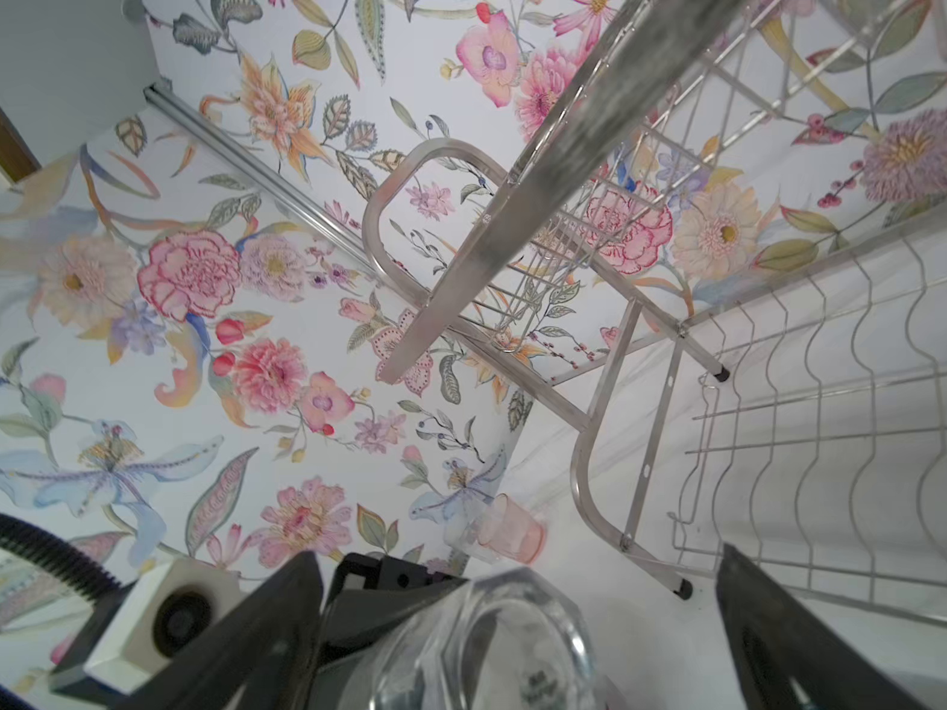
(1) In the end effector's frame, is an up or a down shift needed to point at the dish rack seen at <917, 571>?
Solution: Shift down.
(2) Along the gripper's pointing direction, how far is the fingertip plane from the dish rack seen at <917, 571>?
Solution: 101 mm along the approach axis.
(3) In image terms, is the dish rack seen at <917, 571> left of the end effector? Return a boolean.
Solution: False
